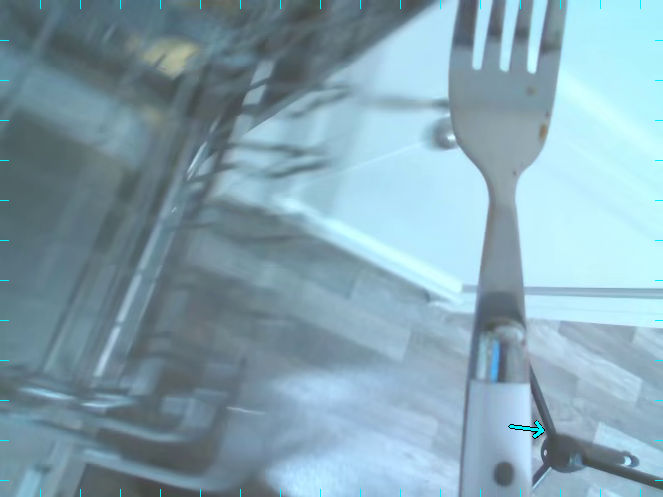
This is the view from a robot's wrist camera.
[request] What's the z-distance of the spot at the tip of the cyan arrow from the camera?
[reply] 124 cm
